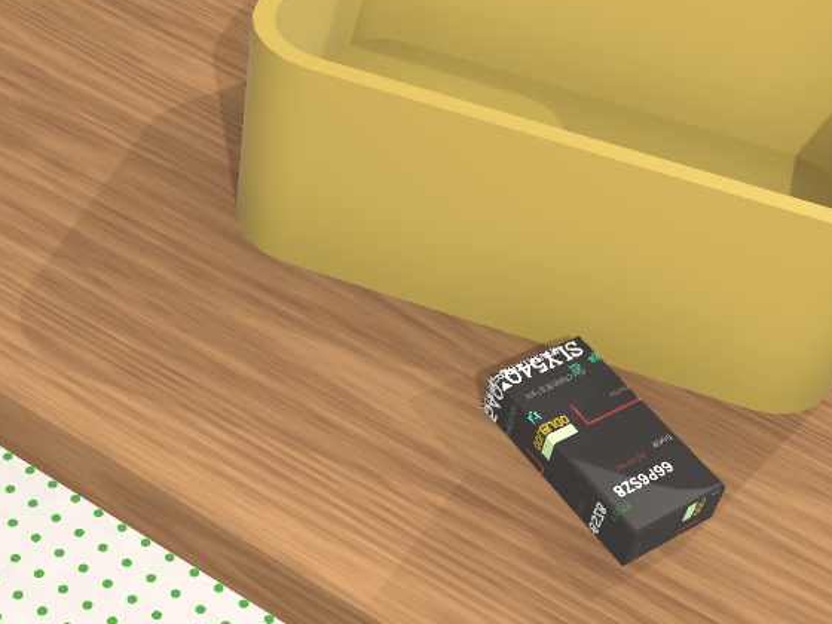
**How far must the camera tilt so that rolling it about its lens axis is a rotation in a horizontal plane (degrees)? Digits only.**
45

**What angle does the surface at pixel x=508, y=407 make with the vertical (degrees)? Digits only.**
1

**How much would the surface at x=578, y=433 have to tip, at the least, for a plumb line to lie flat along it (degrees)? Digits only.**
90

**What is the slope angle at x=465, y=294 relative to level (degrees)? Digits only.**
90

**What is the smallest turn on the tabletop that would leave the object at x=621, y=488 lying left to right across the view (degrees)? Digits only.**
55

